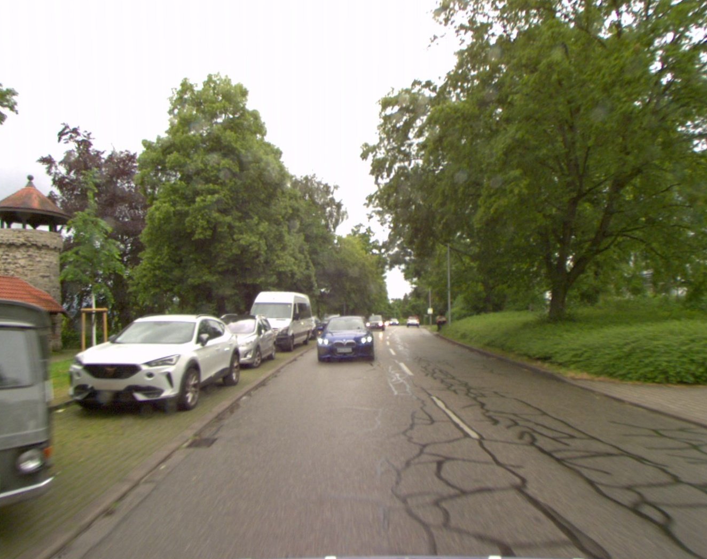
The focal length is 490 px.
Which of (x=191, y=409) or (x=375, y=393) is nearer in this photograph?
(x=191, y=409)

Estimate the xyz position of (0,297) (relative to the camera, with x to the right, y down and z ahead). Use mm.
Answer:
(-18102, 923, 23999)

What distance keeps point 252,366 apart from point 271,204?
18.5m

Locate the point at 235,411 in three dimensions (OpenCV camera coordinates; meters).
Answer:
(-2.08, 2.31, 8.24)

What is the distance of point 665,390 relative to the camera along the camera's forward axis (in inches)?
400

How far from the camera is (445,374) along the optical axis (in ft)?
43.2

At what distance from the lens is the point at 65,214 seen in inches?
1141

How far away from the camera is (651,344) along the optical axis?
36.7 feet

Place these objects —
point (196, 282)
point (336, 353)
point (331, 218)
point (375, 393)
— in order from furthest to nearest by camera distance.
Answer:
point (331, 218) > point (196, 282) > point (336, 353) > point (375, 393)

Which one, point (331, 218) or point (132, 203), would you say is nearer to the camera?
point (132, 203)

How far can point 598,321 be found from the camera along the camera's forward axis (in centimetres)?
1740

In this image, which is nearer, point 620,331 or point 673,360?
point 673,360

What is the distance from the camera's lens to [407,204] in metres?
18.2

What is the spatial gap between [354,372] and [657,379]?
7.17m

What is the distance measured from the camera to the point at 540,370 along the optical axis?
13.4 m

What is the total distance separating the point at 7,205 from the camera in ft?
88.3

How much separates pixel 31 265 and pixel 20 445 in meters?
29.5

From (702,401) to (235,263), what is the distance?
22536 millimetres

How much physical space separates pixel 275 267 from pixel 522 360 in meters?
15.4

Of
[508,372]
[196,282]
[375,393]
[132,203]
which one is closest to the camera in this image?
[375,393]

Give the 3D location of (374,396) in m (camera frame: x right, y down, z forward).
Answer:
(0.39, 2.31, 9.47)

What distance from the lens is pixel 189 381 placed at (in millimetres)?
7490

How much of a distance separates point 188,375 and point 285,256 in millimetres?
19928
